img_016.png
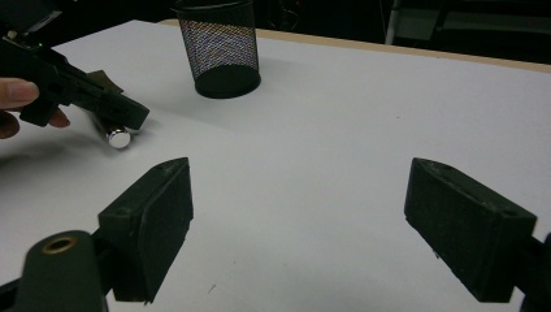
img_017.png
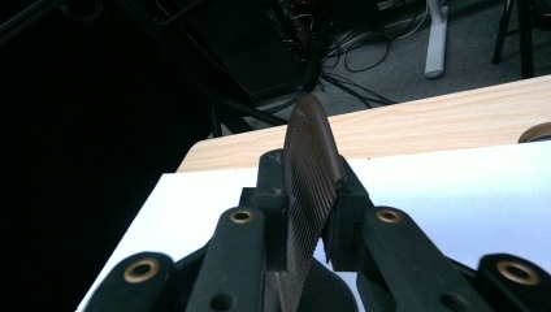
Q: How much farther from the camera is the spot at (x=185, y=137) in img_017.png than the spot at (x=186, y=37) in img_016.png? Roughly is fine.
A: 48 inches
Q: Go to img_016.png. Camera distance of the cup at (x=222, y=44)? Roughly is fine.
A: 11 inches
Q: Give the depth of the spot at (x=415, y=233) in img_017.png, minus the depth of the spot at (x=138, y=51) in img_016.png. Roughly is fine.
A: -16 inches
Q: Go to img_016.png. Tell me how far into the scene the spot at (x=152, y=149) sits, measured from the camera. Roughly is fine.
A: 10 inches
